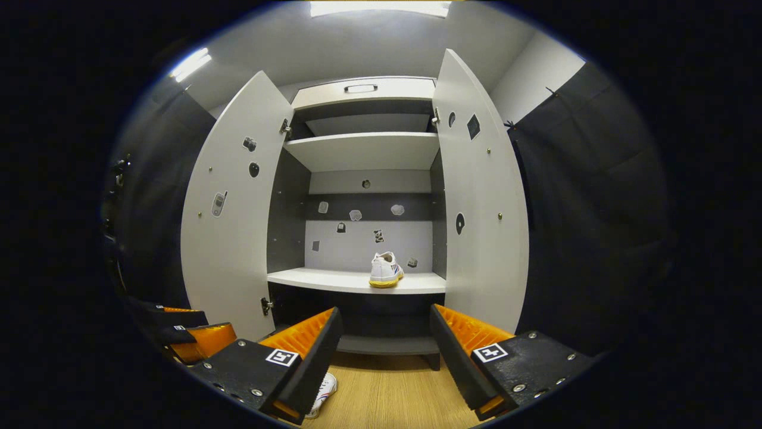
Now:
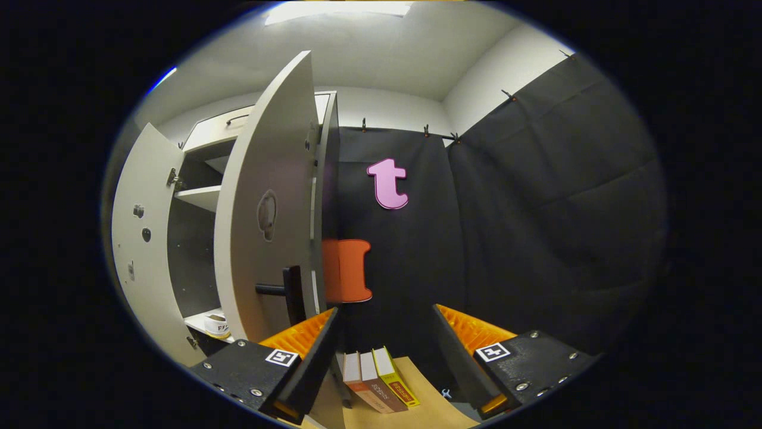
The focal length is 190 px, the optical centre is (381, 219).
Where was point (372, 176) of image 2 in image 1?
hidden
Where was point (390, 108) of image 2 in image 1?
hidden
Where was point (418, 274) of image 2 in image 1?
hidden
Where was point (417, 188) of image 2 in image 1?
hidden
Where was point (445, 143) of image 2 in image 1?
[505, 129]
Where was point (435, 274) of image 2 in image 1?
hidden
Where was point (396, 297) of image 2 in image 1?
hidden
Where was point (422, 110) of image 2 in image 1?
hidden
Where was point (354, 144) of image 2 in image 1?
hidden
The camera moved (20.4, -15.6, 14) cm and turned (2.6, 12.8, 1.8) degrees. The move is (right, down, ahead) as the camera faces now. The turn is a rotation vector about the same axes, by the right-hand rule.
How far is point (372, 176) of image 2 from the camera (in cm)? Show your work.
Same point in image 1: hidden, so can't triangulate
Depth ~ 84.4 cm
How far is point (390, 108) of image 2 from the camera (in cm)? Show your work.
Same point in image 1: hidden, so can't triangulate
Depth ~ 142.2 cm
